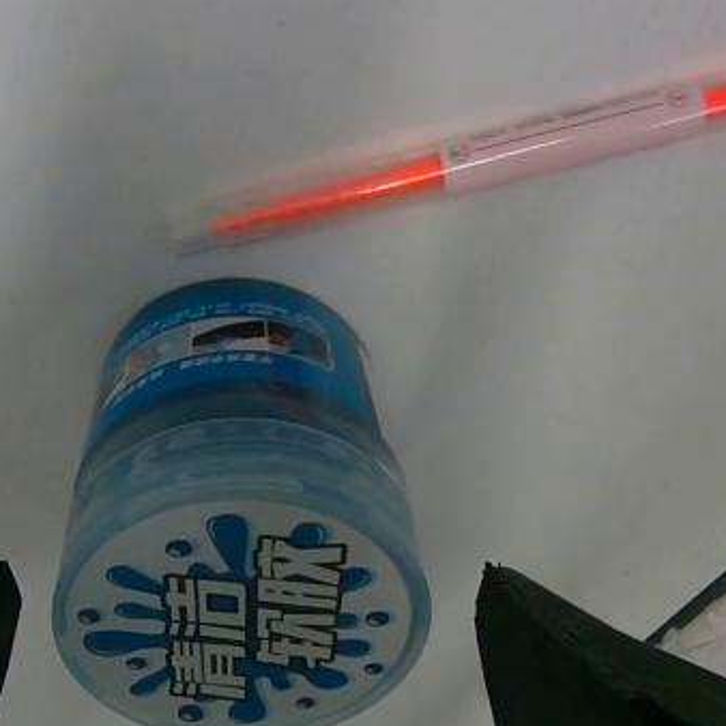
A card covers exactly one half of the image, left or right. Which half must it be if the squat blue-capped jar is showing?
right
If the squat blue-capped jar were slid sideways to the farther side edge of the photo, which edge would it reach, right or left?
right
